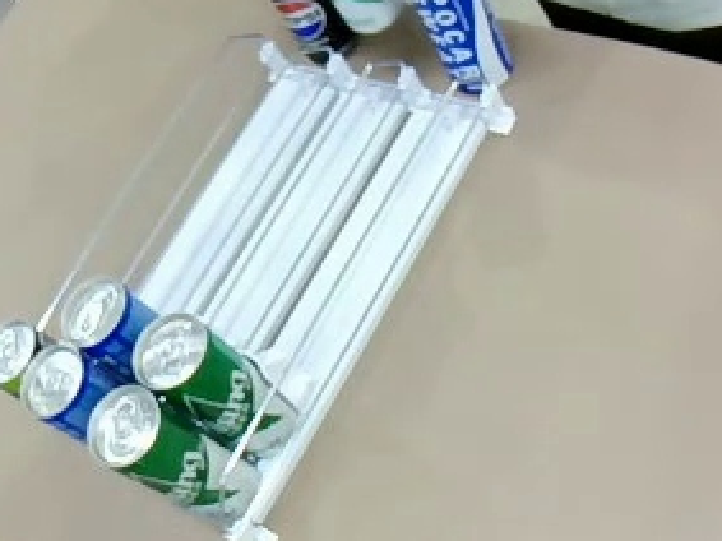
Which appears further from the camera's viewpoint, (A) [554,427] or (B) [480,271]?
(B) [480,271]

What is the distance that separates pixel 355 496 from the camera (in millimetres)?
611

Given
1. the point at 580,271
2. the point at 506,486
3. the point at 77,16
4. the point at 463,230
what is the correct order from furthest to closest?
the point at 77,16
the point at 463,230
the point at 580,271
the point at 506,486

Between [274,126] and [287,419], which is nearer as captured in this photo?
[287,419]

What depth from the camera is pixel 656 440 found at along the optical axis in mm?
552

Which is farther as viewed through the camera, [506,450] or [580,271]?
[580,271]

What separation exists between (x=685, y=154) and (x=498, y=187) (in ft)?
0.460

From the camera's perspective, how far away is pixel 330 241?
71.5 centimetres

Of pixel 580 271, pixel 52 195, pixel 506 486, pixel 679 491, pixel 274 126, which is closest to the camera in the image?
pixel 679 491

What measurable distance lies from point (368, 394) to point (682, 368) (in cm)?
21.6

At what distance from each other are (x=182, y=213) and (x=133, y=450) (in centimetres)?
32.1

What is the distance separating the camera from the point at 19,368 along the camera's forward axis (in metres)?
0.614

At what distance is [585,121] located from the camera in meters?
0.686

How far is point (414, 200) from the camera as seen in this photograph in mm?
704

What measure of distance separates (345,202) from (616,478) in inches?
11.95

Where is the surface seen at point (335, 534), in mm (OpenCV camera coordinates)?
(-16, 175, 603)

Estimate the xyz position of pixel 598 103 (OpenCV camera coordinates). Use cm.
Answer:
(18.1, -12.8, 68.9)

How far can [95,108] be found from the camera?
929 millimetres

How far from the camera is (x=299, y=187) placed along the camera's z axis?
0.755 meters

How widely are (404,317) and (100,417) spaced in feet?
0.757

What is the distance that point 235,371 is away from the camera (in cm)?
56.7

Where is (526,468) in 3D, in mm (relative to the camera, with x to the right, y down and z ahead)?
(107, 124, 576)

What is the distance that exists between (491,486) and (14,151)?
65.1cm
